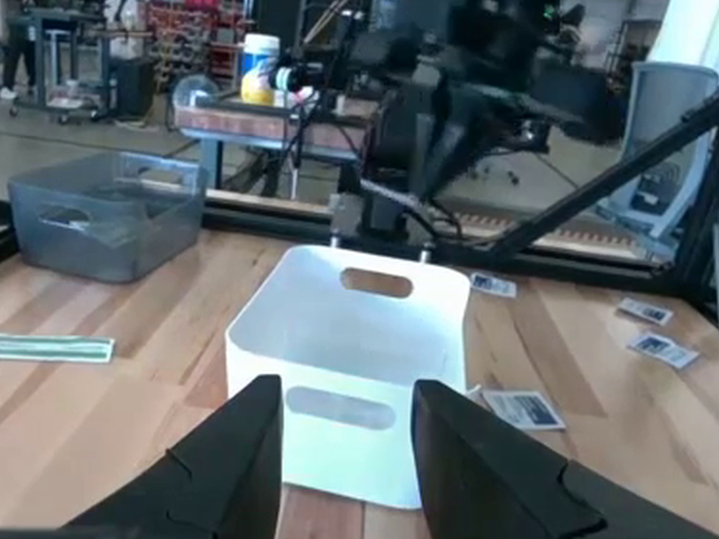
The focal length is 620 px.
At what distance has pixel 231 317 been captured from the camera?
0.538 meters

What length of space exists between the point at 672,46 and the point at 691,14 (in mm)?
155

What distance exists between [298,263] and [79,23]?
4.563m

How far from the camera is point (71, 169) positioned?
631 millimetres

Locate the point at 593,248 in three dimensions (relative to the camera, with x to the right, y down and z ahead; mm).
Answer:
(301, -26, 839)

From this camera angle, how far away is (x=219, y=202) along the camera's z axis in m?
0.807

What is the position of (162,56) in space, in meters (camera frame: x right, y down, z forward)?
(-1.391, -1.490, 4.322)

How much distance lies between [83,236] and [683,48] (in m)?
3.412

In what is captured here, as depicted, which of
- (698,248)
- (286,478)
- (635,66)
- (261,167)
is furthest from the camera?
(635,66)

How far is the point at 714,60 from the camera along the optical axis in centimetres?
316.3

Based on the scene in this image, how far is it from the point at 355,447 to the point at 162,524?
28.0 centimetres

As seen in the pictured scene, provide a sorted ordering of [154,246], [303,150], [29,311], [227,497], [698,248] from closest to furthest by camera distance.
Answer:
[227,497] → [29,311] → [154,246] → [698,248] → [303,150]

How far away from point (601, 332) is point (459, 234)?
0.224 meters

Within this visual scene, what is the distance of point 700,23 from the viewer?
3.172 metres

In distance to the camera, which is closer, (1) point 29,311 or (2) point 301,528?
(2) point 301,528

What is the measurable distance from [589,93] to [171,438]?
0.310m

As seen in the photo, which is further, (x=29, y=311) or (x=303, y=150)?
(x=303, y=150)

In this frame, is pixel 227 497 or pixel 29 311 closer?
pixel 227 497

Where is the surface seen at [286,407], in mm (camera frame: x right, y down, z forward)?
(-39, 73, 322)

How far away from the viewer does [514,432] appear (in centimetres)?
8.4

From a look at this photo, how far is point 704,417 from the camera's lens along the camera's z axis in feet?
1.639

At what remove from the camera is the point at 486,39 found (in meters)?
0.387

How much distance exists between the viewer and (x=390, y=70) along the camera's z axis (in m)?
0.442
